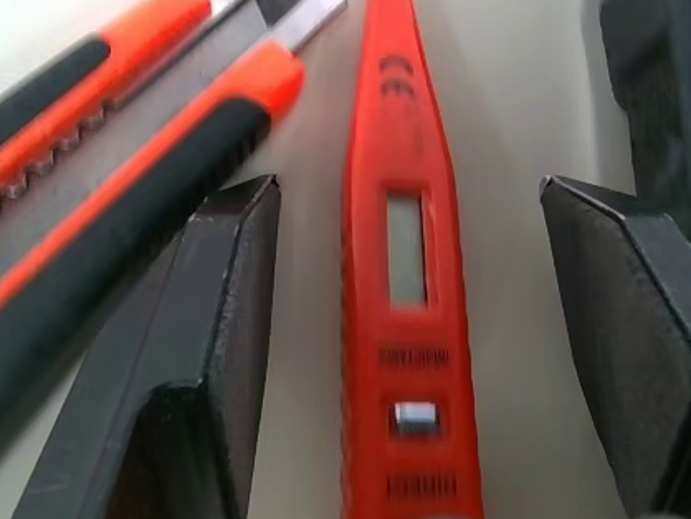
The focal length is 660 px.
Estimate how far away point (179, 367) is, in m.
0.061
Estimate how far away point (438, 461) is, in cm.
7.9
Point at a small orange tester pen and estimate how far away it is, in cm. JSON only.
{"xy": [410, 435], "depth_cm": 8.0}
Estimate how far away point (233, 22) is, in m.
0.113
